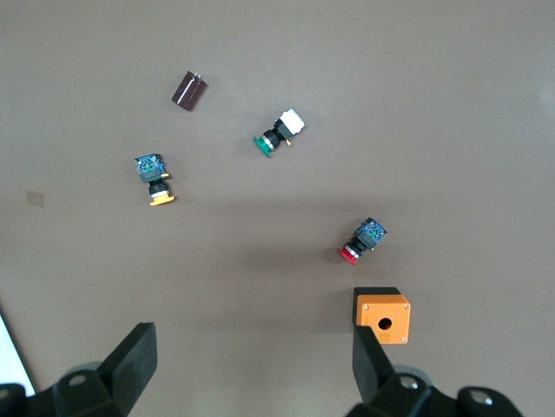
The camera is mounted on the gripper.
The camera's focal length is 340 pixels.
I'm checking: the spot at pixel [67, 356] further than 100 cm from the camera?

No.

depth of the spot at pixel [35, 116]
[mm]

Roughly 533 mm from the viewpoint.

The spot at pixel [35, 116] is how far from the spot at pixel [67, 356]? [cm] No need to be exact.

About 43 cm.

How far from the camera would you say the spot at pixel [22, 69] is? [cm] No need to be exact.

About 52 cm.

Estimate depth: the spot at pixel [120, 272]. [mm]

The camera is 585 mm from the spot at pixel [120, 272].

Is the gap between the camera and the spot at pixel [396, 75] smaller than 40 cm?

No.

